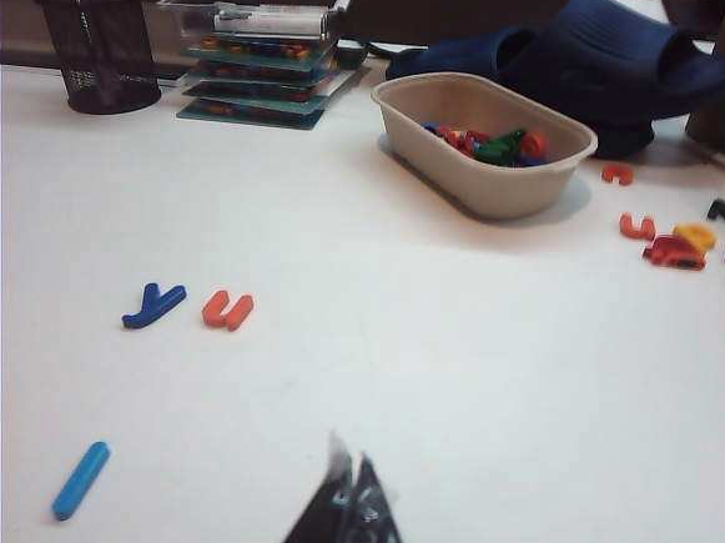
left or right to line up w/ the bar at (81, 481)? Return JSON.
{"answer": "left"}
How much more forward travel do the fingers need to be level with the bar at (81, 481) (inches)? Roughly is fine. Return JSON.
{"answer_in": 3}
